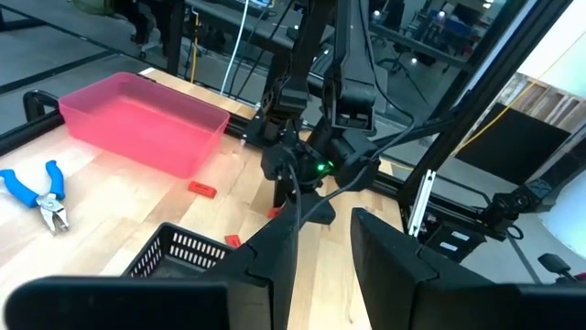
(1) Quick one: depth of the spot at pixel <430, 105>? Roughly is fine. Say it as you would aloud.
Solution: Three hundred seventy-four centimetres.
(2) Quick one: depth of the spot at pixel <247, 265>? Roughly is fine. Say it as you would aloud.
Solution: Six centimetres.
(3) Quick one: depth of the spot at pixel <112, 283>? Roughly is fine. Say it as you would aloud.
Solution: Three centimetres.
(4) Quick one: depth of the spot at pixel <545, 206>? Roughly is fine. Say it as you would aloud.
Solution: Sixty-nine centimetres.
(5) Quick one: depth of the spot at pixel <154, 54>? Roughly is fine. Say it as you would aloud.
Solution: Two hundred seventy centimetres.
